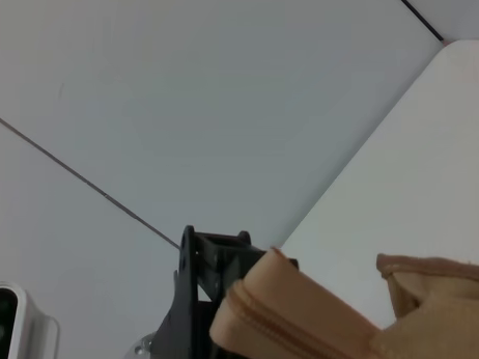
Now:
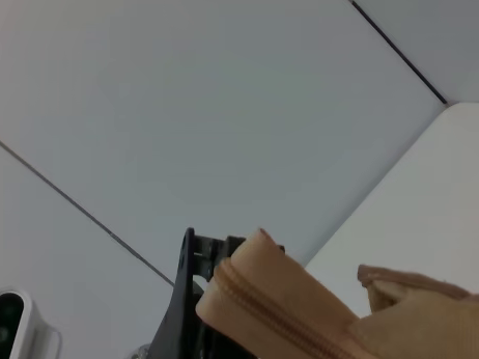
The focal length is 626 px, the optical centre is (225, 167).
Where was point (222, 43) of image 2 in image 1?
out of view
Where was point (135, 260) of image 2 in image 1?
[134, 223]
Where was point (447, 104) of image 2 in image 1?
[444, 41]
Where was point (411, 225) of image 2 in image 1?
[413, 172]
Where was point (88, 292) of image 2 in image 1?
[89, 257]
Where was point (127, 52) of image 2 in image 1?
[109, 8]
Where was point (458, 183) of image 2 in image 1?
[460, 125]
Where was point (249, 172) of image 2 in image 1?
[244, 126]
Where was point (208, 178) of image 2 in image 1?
[203, 135]
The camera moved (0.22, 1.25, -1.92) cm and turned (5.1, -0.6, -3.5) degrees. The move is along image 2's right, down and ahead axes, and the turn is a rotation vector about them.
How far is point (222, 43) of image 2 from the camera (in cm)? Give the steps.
Same point in image 1: out of view, so can't triangulate
Depth ≈ 72.6 cm
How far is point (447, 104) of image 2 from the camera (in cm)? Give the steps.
Same point in image 1: (444, 41)
Lens distortion: small
Without the rotation = (444, 41) rotated by (-5.1, 0.6, 3.5) degrees = (454, 111)
Disparity in x = 454 − 447 = 7 px, too small to triangulate
Depth ≈ 79.8 cm
